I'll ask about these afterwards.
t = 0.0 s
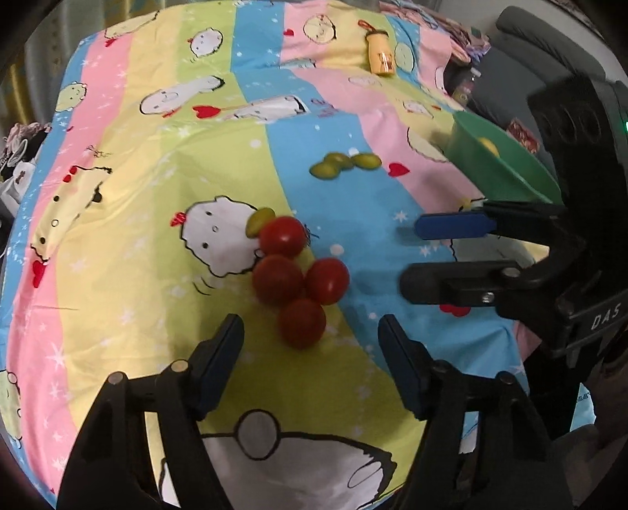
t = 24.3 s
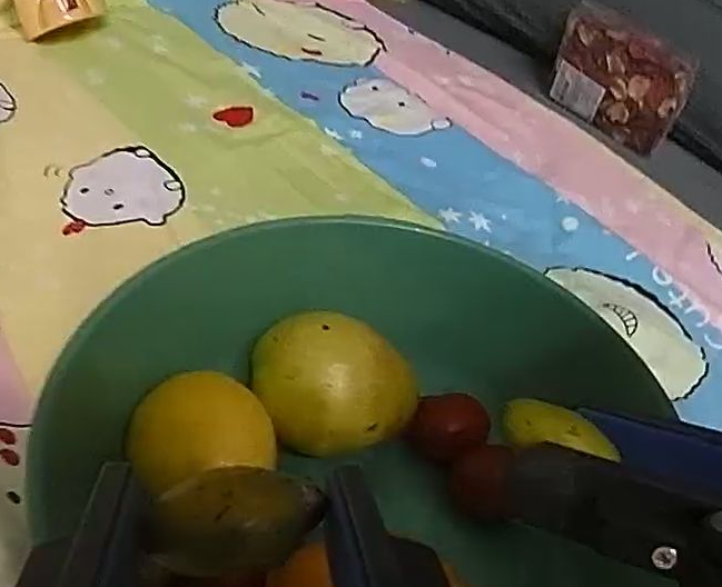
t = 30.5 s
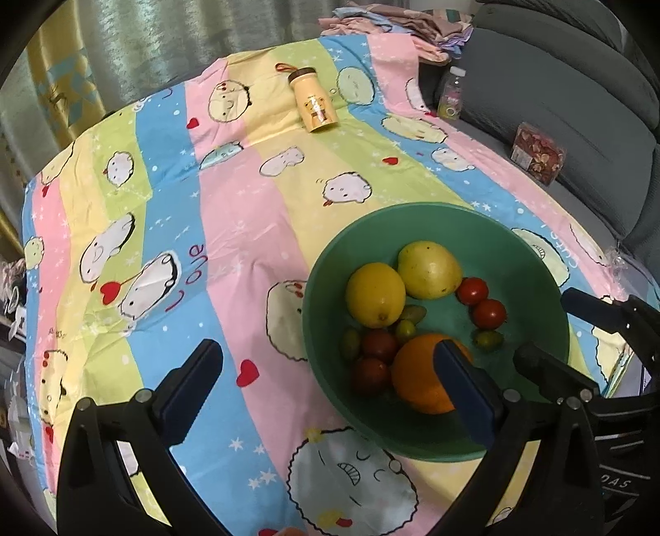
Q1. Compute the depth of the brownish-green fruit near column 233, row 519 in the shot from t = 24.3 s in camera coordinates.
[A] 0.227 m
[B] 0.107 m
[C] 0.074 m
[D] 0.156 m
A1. B

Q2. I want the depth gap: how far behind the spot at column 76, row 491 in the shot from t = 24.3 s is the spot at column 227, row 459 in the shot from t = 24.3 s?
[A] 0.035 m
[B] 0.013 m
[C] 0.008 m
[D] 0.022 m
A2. A

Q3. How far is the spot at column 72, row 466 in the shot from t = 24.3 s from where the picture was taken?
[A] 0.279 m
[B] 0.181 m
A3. B

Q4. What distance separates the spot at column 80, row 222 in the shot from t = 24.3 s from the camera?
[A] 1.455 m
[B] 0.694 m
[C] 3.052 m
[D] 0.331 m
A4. D

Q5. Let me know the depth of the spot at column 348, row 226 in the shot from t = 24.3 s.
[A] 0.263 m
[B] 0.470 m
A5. A

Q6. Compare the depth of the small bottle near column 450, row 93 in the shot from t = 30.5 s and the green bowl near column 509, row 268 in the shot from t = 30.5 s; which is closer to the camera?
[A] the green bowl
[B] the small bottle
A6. A

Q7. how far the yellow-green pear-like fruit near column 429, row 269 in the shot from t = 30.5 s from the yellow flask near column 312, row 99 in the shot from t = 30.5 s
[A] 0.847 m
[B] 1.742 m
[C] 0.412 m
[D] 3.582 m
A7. C

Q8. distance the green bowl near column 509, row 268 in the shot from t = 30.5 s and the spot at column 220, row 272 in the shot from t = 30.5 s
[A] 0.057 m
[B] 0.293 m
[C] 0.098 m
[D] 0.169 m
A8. B

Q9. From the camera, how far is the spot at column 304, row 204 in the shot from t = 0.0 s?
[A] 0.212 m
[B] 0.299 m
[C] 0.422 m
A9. A

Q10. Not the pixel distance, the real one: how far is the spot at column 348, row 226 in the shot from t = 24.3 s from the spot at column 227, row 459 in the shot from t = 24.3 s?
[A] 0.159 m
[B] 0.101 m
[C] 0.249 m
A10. B

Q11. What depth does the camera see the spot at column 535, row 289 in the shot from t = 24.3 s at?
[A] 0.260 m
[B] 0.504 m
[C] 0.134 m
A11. A

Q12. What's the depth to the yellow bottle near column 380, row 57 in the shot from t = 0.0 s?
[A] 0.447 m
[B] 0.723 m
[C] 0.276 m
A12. A

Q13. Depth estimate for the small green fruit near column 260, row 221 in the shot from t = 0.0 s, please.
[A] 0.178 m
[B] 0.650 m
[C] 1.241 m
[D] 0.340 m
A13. A

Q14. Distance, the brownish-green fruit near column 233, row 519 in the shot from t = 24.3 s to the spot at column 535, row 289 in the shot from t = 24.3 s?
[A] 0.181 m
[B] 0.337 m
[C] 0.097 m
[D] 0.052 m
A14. A

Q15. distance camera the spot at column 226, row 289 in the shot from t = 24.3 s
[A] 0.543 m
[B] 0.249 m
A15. B

